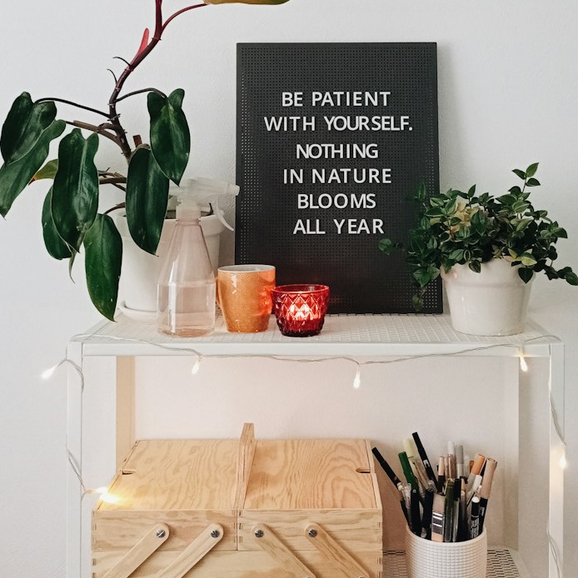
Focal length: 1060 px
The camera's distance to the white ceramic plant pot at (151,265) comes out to 1.49 m.
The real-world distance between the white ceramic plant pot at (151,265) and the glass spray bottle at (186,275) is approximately 0.08 m.
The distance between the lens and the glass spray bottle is 1.43 m.
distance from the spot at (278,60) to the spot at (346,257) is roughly 0.32 m
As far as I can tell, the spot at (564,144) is 1.65 m from the camera.
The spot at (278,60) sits 1.61 m from the camera.
